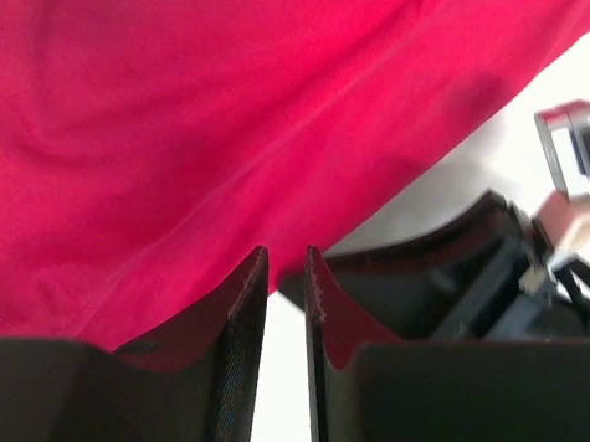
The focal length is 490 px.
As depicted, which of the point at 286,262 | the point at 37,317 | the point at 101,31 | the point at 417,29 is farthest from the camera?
the point at 286,262

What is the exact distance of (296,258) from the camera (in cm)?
27.5

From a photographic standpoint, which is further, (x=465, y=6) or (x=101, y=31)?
(x=465, y=6)

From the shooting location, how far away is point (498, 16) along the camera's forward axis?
265 millimetres

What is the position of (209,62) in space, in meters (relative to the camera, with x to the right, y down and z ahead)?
(-0.035, -0.064, 0.195)

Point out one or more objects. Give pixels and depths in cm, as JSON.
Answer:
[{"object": "shirt", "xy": [217, 83], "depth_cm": 20.3}]

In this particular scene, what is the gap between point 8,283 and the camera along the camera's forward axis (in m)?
0.200

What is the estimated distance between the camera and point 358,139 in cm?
25.7

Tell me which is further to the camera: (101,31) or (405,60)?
(405,60)

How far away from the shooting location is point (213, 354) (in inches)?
2.84

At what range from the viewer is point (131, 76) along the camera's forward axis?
185 mm

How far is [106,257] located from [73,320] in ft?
0.115

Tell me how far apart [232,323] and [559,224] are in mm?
165

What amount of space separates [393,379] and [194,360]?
3.9 cm

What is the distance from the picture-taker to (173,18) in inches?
7.17

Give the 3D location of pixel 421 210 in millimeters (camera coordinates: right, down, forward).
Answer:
(82, -7, 314)

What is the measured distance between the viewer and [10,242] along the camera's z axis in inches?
7.62

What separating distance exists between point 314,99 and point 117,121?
8.8 cm
